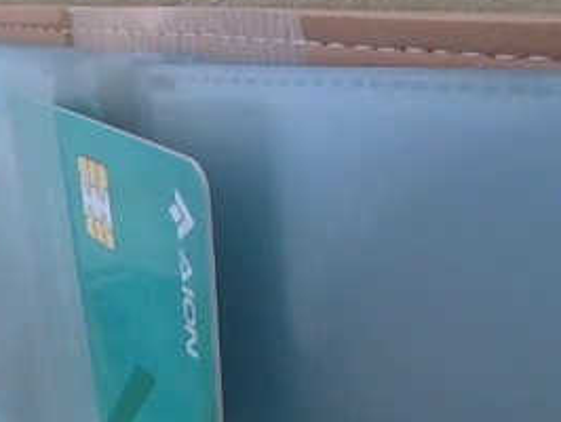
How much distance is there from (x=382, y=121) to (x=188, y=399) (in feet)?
0.135

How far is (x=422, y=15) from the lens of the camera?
8.2cm

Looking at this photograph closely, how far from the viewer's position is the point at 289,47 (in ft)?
0.308

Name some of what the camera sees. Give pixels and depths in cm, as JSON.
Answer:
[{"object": "teal plastic credit card", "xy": [152, 311], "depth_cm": 10.1}]

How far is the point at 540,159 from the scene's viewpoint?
75 mm

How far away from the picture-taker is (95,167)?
0.104 meters

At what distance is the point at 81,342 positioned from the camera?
0.122 meters

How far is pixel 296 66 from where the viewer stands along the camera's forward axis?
9.4 centimetres

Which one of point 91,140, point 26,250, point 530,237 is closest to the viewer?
point 530,237

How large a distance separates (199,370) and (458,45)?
46mm

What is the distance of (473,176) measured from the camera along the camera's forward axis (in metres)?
0.080

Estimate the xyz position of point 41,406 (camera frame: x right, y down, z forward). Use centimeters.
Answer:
(-4.2, 3.4, 14.2)

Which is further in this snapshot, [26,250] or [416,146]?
[26,250]

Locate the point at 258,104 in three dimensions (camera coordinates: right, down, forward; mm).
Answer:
(-3, -12, 95)

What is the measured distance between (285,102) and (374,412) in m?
0.038

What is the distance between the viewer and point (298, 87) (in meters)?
0.091

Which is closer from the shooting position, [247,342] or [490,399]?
[490,399]
